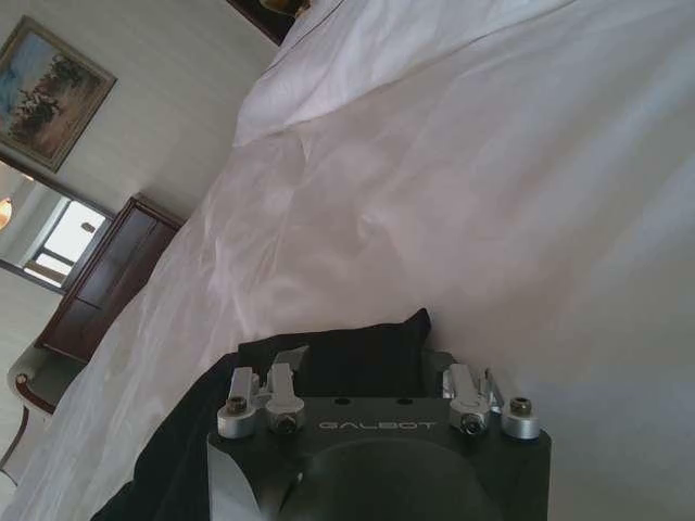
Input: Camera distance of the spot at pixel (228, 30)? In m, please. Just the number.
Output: 3.071
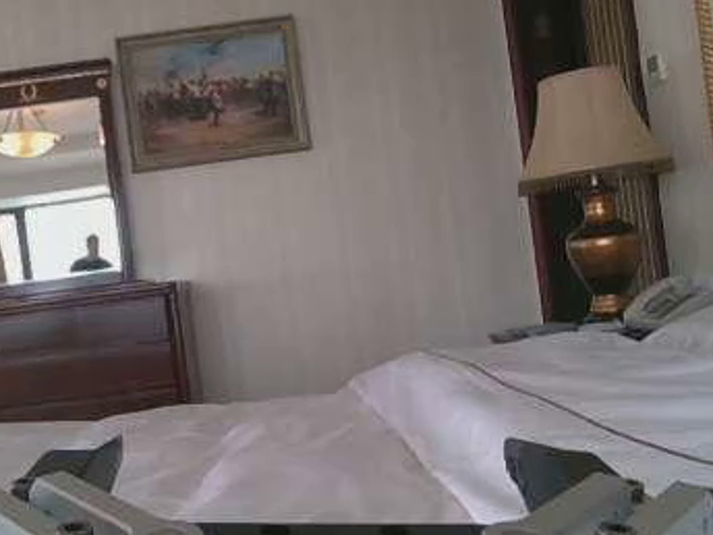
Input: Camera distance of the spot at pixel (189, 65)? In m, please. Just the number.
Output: 3.444
